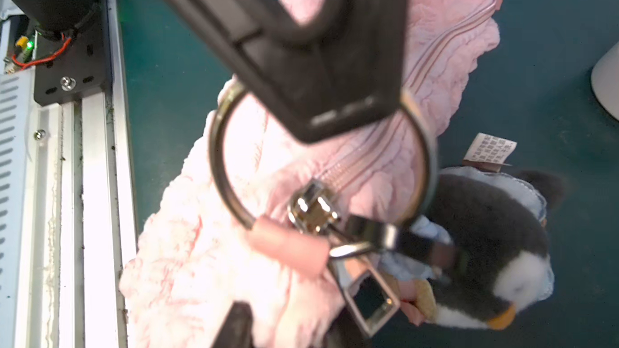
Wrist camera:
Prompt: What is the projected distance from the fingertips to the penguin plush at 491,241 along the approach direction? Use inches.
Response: 1.9 inches

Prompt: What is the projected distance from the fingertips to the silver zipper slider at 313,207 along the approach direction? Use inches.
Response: 0.4 inches

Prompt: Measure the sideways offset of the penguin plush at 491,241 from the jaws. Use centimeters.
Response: 9.7 centimeters to the right

